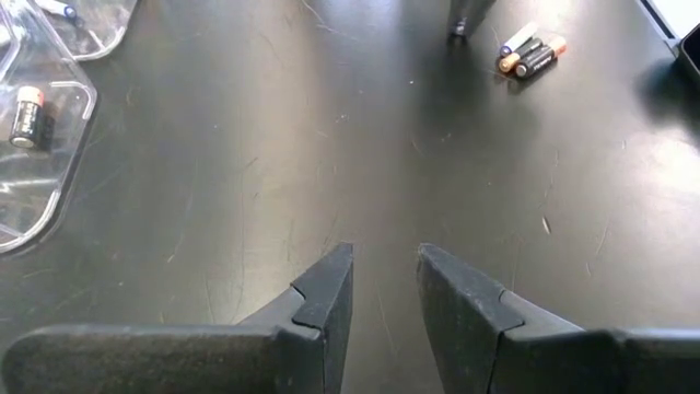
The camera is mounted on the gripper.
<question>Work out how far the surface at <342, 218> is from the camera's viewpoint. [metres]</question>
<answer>0.233</answer>
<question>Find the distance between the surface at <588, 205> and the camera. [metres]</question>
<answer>0.235</answer>
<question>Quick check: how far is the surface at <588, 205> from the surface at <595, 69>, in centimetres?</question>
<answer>13.5</answer>
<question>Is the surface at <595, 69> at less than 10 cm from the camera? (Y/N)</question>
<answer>N</answer>
